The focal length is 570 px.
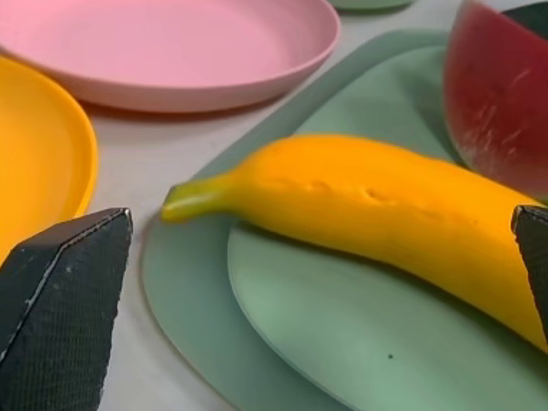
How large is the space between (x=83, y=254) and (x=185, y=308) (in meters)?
0.094

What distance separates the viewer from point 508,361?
0.555 feet

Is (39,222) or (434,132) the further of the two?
(434,132)

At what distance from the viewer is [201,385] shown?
154 millimetres

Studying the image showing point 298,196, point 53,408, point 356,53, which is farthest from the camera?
point 356,53

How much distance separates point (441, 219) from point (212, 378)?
81 mm

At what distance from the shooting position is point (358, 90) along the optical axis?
0.967 ft

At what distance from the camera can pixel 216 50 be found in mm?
314

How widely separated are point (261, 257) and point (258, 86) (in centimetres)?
9.7

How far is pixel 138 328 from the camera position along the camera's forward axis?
0.165 meters

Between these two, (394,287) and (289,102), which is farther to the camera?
(289,102)

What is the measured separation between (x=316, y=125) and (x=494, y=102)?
79 mm

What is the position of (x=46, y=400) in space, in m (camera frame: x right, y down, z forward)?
(-0.027, 0.023, 0.068)

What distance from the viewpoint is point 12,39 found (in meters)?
0.286

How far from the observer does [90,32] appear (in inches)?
12.19

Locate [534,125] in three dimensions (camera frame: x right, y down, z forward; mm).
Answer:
(98, -30, 210)

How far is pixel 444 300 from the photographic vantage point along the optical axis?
7.29 inches

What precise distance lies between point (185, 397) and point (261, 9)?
26.7 cm

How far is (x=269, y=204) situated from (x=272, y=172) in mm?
10

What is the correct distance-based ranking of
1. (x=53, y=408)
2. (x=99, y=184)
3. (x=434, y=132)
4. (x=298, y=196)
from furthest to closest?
(x=434, y=132) > (x=99, y=184) > (x=298, y=196) > (x=53, y=408)

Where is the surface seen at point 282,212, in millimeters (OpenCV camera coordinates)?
(3, 2, 179)

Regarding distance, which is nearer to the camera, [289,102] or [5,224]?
[5,224]

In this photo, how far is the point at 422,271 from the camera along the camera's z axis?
0.176 m
